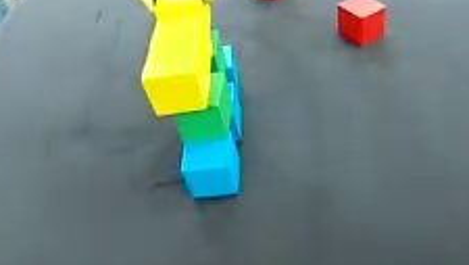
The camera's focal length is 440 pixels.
**Question:** Numbering the items starting from the image's left edge, which gets number 1, the red cube @ (363, 17) or the end blue cube @ (209, 163)? Format: JSON
**Answer:** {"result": "the end blue cube"}

**Question:** To shift a digital zoom from framing the red cube @ (363, 17) to framing the end blue cube @ (209, 163), which horizontal direction must the view pan in the image, right or left? Format: JSON
**Answer:** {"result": "left"}

